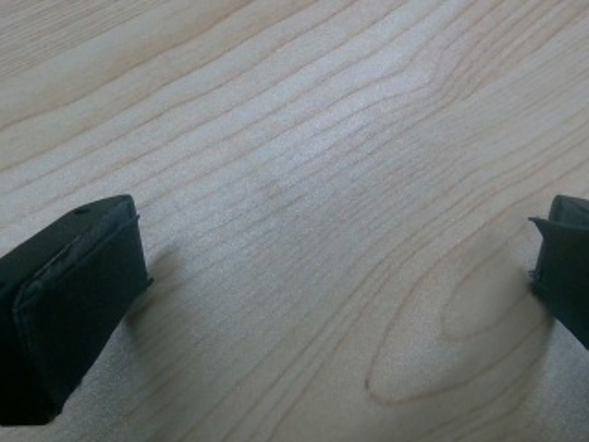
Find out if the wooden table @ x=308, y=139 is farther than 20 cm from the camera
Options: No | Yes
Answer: No
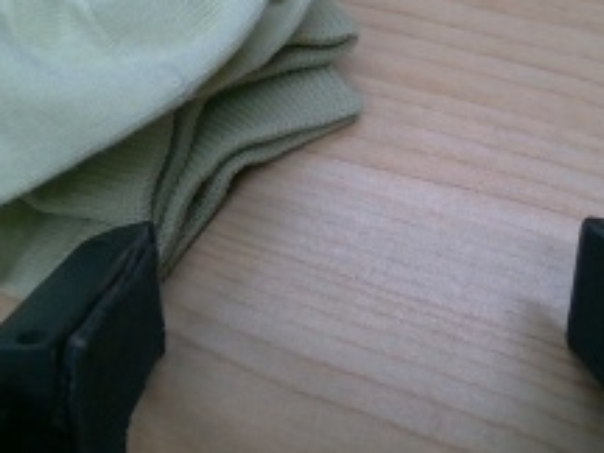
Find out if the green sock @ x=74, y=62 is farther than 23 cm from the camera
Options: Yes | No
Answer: No
